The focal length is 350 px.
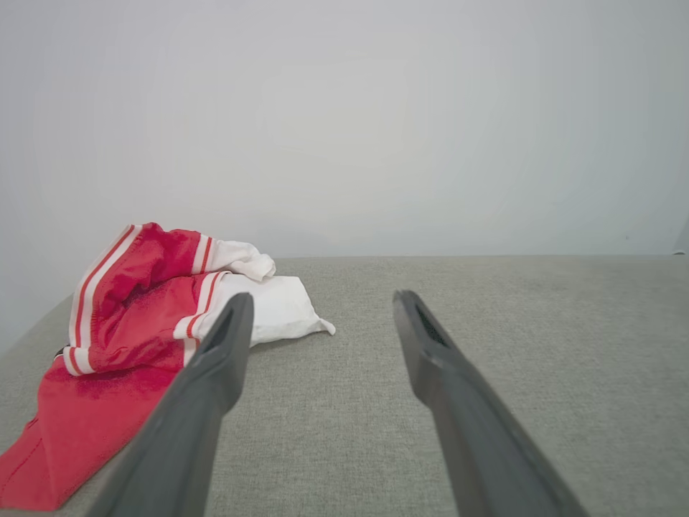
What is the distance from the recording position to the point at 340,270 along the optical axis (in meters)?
0.448

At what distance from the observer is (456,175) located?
0.590 metres

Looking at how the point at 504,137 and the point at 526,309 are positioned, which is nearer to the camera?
the point at 526,309

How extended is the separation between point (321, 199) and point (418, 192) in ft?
0.534

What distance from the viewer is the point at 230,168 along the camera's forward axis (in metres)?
0.559

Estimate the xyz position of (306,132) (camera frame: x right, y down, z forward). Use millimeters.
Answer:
(-60, -195, 540)

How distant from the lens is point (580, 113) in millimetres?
557

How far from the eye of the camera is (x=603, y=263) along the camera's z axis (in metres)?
0.441

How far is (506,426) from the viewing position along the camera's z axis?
0.064 m

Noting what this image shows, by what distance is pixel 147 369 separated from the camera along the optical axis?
0.279 m

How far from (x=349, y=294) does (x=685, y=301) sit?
34.7 centimetres

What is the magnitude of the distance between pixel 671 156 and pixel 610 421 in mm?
585

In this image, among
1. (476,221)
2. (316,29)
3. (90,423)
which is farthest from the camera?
(476,221)

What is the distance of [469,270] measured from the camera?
43.7cm

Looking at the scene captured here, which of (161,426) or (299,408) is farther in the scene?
(299,408)

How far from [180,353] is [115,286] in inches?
3.56

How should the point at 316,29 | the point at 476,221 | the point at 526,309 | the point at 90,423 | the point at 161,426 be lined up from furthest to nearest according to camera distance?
the point at 476,221, the point at 316,29, the point at 526,309, the point at 90,423, the point at 161,426

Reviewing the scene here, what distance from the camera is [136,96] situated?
19.61 inches

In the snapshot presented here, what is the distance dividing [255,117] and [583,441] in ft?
1.734

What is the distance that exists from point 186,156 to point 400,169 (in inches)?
13.54

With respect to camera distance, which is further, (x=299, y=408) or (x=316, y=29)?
(x=316, y=29)

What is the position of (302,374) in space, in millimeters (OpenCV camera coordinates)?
(-35, 96, 295)

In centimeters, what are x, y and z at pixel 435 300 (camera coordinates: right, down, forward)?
(9.5, 4.4, 38.1)
